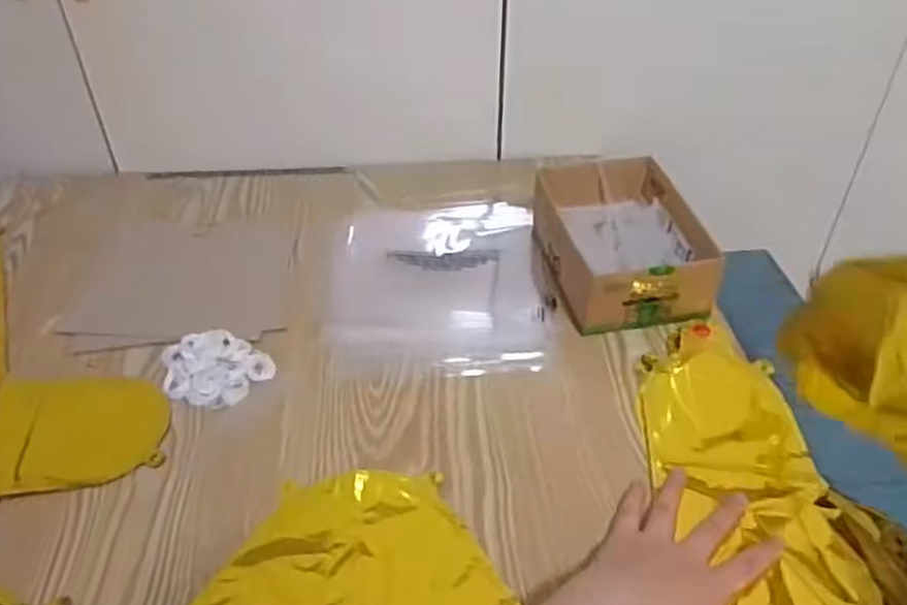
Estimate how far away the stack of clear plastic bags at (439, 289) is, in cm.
72.3
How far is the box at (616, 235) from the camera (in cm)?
70.9
